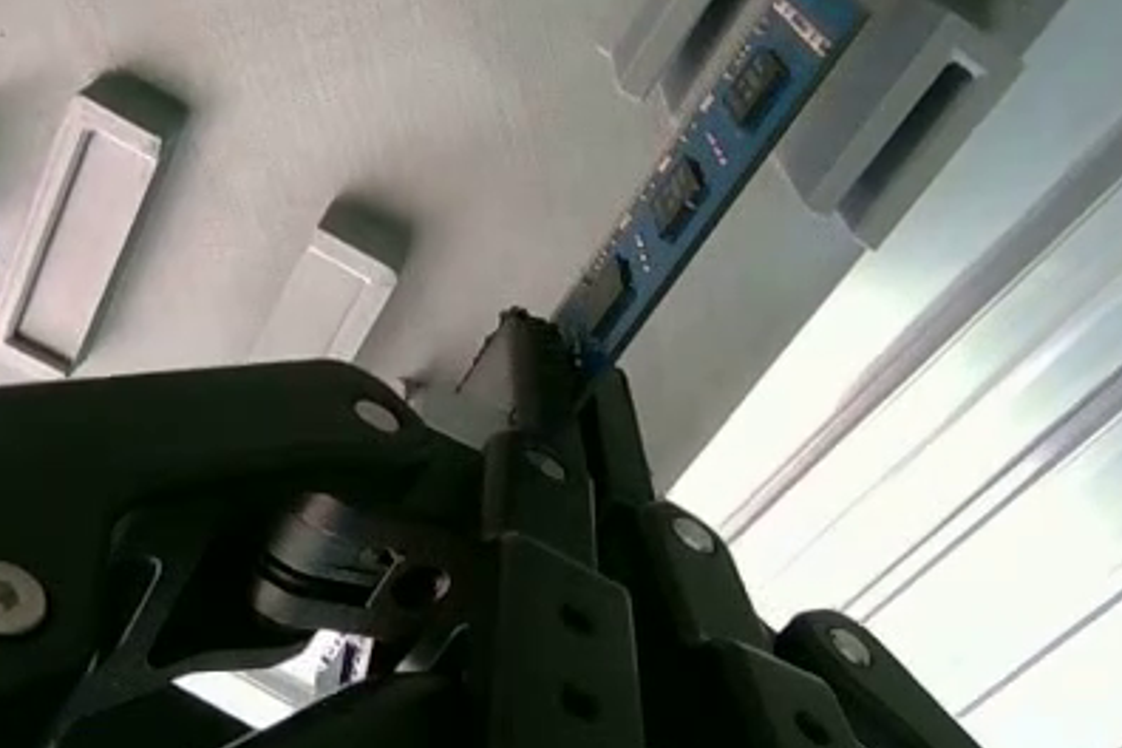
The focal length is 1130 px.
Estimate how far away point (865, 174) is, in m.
0.181
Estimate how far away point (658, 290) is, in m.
0.150
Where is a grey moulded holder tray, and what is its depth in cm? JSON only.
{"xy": [117, 137], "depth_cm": 19.6}
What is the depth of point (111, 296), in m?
0.224
